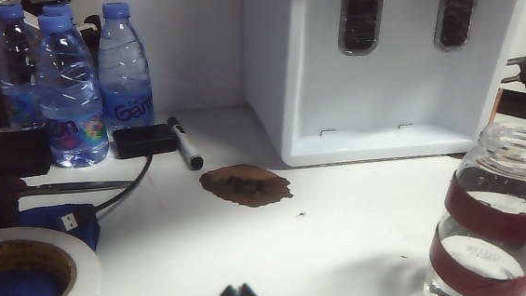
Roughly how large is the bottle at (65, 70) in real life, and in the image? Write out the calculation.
Physical span ≈ 16.6 cm
Endpoints: (56, 16), (81, 166)
Apparent span = √((81 - 56)² + (166 - 16)²) = 152 px
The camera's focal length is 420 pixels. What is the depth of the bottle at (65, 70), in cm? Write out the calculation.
Depth = focal length × physical span / apparent span = 420 × 16.6 / 152 = 45.9 cm
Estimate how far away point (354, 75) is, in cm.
48.4
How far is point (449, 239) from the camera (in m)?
0.287
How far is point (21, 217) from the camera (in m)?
0.378
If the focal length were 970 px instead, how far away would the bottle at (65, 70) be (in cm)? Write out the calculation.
Depth = focal length × physical span / apparent span = 970 × 16.6 / 152 = 105.9 cm
